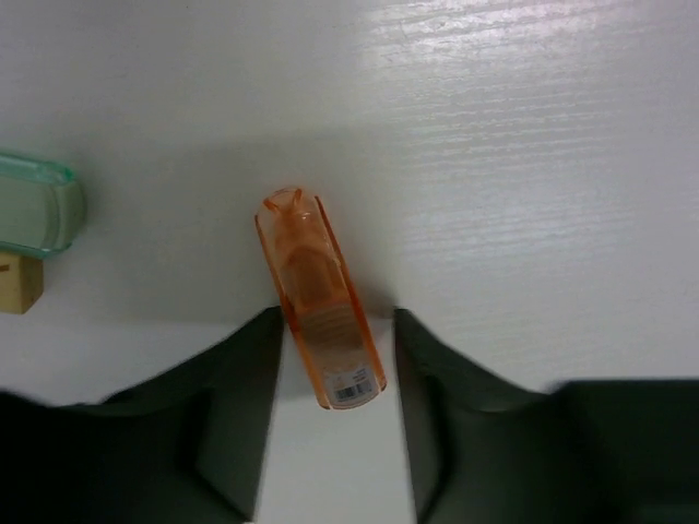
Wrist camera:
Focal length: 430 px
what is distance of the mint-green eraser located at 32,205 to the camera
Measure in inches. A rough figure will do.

5 in

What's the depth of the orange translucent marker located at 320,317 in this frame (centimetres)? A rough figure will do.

12 cm

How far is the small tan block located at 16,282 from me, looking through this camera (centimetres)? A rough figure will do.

12 cm

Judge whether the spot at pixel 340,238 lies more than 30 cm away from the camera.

no

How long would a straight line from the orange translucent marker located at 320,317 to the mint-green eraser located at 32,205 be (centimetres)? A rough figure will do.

9 cm

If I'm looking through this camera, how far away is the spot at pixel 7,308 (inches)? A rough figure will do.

5 in

